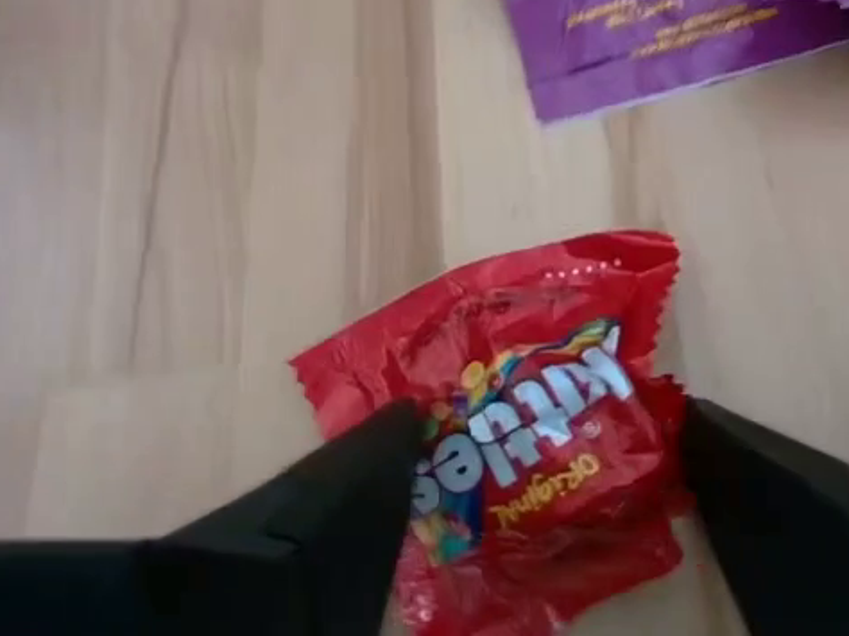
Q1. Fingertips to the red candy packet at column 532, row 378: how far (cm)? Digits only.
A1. 1.8

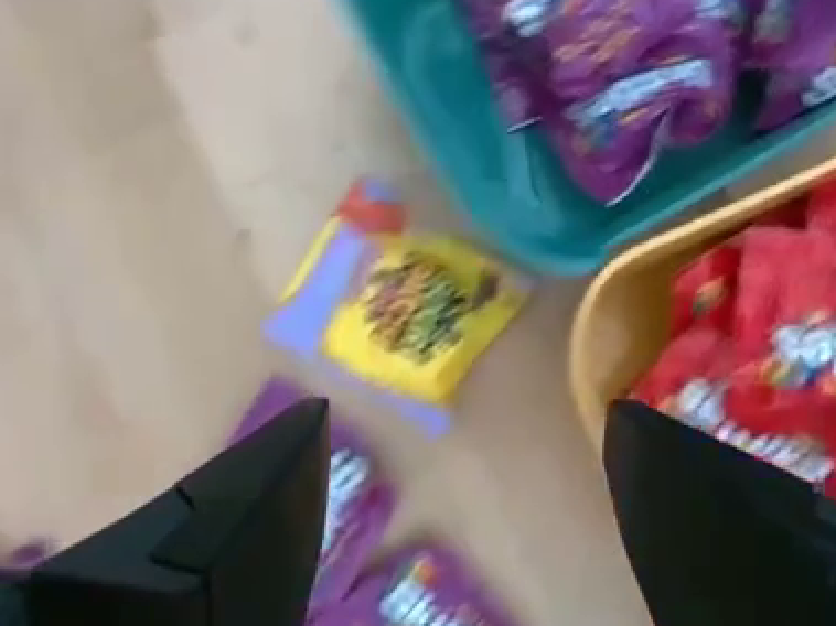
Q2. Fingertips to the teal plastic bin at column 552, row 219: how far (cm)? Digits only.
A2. 18.8

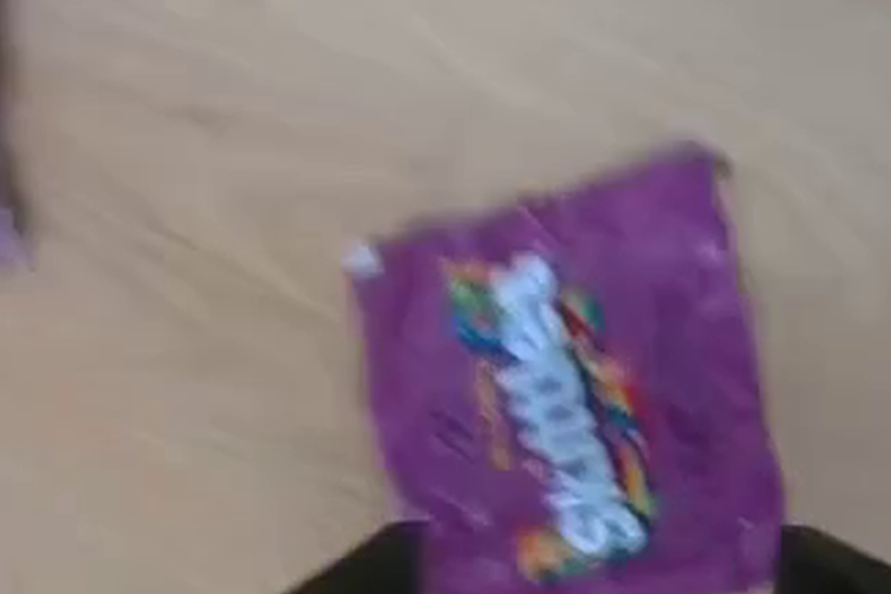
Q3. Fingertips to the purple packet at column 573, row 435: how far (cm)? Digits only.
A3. 5.3

